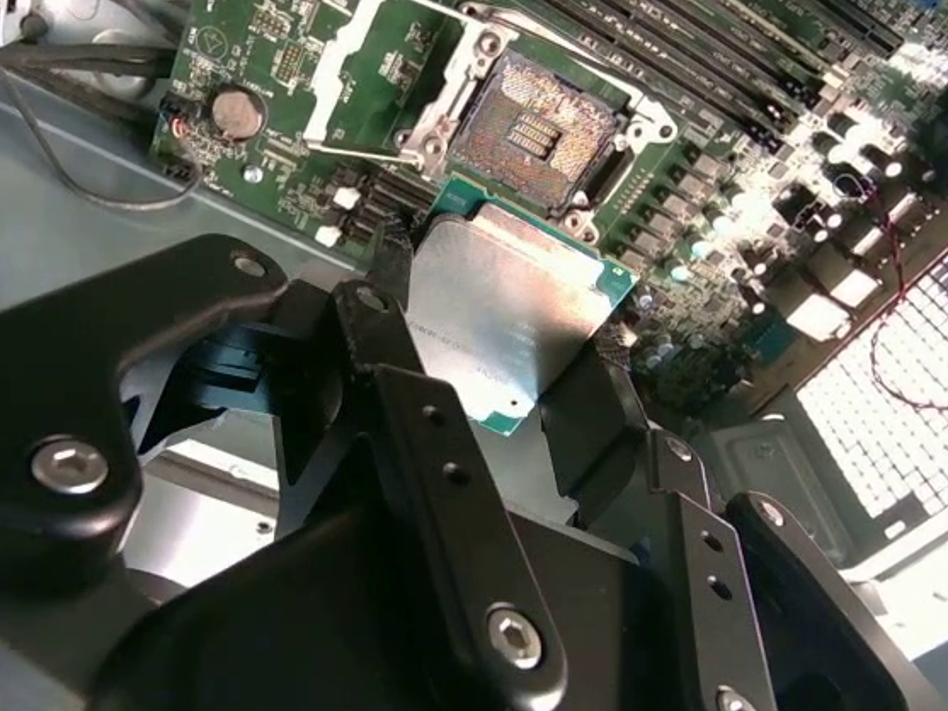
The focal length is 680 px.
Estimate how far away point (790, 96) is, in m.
0.265
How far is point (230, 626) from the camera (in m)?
0.060
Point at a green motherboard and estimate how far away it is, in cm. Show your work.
Location: (690, 104)
Opposite edges: (206, 177), (873, 177)
Span in pixels = 873 − 206 = 667 px
Real span ≈ 29.0 cm
Distance from the camera = focal length × real span ÷ span in pixels = 680 × 29.0 ÷ 667 = 29.6 cm
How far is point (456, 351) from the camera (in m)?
0.149
